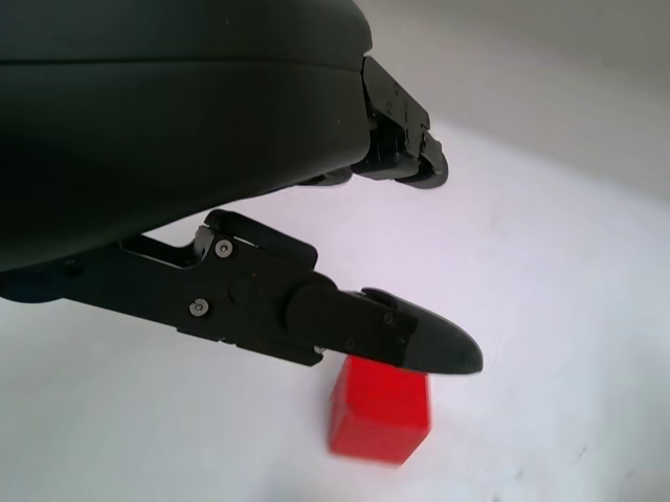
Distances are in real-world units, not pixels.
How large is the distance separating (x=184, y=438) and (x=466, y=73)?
0.454m

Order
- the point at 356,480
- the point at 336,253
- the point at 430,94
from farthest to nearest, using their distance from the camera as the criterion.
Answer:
the point at 430,94 > the point at 336,253 > the point at 356,480

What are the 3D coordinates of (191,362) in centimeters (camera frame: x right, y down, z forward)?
(-9.3, 7.5, 26.6)

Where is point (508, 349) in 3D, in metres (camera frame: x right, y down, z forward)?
(0.136, 0.080, 0.319)

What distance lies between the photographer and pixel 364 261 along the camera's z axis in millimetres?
348

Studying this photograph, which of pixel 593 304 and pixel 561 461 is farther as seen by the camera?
pixel 593 304

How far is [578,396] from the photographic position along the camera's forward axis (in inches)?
11.89

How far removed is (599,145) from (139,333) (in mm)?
528

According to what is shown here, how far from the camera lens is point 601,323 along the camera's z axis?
0.355 metres

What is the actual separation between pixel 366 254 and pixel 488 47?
28.1 cm

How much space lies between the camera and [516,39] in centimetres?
43.5

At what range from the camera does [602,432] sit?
0.288 m

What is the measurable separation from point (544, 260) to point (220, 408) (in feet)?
1.048

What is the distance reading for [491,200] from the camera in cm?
44.4

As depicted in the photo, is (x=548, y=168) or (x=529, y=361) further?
(x=548, y=168)

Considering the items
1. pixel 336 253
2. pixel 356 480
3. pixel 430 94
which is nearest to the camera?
pixel 356 480

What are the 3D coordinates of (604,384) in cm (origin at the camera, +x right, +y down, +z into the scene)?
(20.9, 10.6, 31.5)

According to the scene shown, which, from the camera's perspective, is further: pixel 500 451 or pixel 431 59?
pixel 431 59

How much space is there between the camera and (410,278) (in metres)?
0.348

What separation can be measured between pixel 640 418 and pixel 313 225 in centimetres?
29.2

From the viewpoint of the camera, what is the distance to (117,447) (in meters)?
0.227

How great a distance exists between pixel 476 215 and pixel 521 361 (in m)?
0.160

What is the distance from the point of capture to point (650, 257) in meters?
0.428
